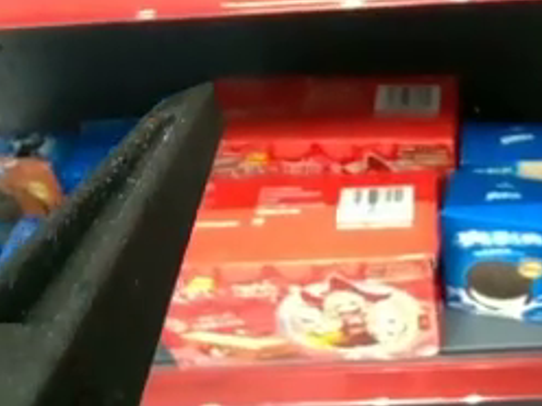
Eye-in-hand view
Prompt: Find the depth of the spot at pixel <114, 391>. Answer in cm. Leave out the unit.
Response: 9.6

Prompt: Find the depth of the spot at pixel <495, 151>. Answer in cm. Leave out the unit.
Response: 55.4

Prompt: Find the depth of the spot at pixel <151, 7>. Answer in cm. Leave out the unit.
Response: 33.4

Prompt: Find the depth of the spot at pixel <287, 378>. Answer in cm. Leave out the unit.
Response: 63.8

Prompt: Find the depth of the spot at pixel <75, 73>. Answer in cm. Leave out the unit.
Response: 79.6

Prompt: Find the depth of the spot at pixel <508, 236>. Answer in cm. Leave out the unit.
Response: 51.2

